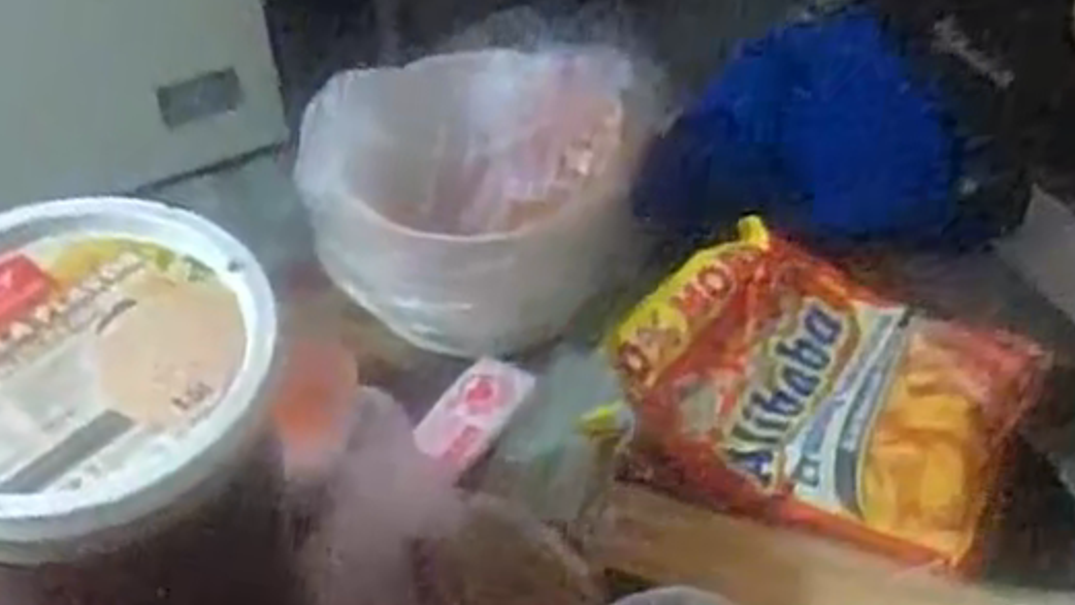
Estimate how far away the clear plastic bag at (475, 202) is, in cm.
82.4
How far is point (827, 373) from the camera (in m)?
0.736
